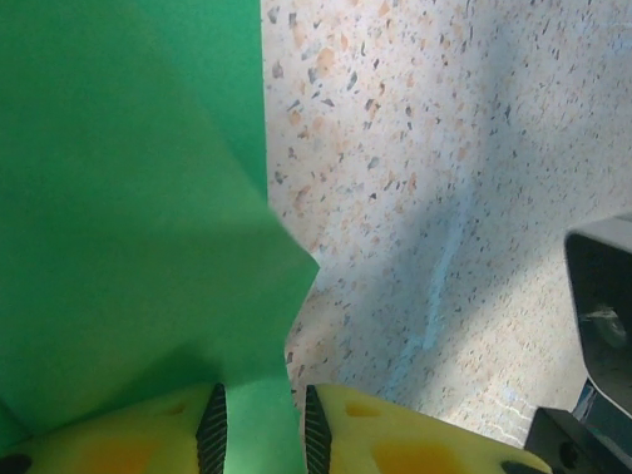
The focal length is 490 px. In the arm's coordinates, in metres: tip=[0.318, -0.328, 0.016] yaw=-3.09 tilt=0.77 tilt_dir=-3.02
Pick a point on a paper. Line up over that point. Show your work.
Paper: at (70, 177)
Where the gripper would land: (244, 390)
Offset right in the picture ≈ -0.026 m
Offset up in the picture ≈ 0.050 m
Picture right, in the arm's axes = (cos(yaw), sin(yaw)) = (cos(-3.09), sin(-3.09)) = (-0.999, -0.052)
Picture up, in the arm's axes = (-sin(yaw), cos(yaw)) = (0.052, -0.999)
Move = offset right * picture right + offset up * picture up = -0.026 * (-0.999, -0.052) + 0.050 * (0.052, -0.999) = (0.029, -0.049) m
Goal = tip + move = (0.318, -0.328) + (0.029, -0.049) = (0.347, -0.377) m
Length of the move = sqrt(0.029^2 + (-0.049)^2) = 0.057 m
Lined up before moving (within 0.02 m)? 0.057 >= 0.02, so no
